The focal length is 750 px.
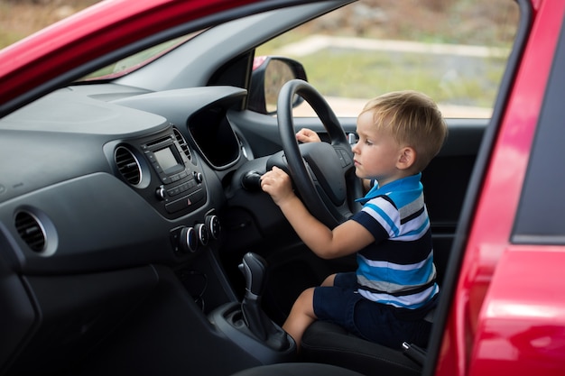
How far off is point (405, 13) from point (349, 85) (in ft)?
11.4

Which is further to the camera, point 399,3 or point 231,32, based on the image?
point 399,3

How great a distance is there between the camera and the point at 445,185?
9.68 ft

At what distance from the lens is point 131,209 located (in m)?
1.97

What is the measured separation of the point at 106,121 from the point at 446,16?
9.27m

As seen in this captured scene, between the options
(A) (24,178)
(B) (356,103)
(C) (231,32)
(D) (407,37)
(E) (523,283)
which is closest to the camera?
(E) (523,283)

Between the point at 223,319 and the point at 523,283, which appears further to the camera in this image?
the point at 223,319

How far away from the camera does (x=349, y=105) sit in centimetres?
669

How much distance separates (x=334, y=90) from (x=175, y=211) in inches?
218

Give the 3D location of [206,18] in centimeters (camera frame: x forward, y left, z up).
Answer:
(127, 13, 29)

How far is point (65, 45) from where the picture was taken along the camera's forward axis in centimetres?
130

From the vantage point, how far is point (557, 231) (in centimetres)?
108

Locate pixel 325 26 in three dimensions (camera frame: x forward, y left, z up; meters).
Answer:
(10.45, -0.60, 2.24)

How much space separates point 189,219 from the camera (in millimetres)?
2211

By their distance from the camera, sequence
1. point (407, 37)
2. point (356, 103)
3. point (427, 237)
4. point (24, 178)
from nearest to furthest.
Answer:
point (24, 178) → point (427, 237) → point (356, 103) → point (407, 37)

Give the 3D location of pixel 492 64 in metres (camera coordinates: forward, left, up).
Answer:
(8.92, -2.49, 1.47)

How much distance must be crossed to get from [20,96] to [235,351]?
3.52 feet

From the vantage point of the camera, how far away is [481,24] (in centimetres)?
1049

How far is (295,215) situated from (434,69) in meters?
6.86

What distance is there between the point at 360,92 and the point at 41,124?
579cm

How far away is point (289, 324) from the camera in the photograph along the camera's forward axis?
7.32 ft

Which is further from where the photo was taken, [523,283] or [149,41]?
[149,41]

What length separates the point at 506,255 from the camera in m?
1.08
